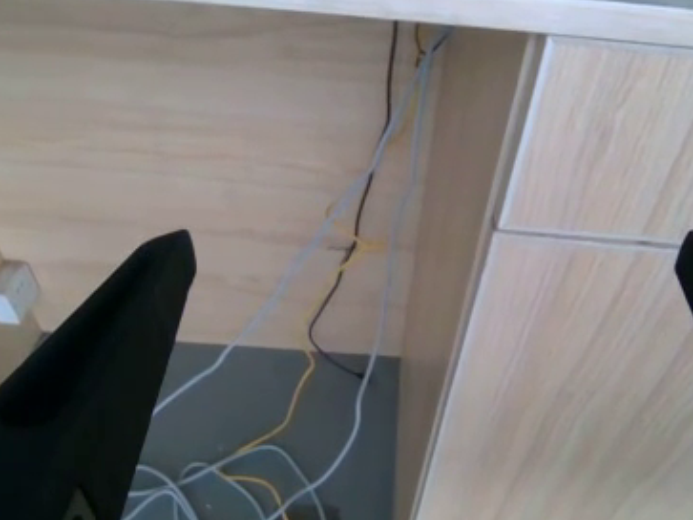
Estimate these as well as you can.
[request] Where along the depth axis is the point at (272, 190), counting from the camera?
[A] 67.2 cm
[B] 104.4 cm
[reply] B
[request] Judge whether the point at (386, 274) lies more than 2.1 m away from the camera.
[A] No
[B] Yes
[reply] A
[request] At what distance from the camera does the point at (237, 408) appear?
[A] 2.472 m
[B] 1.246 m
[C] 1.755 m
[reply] B
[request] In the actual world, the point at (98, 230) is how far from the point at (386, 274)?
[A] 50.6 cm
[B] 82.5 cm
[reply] A
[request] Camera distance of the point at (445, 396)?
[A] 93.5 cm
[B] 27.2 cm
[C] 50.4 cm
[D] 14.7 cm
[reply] C
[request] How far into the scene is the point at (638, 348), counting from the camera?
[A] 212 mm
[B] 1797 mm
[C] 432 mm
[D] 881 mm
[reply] C
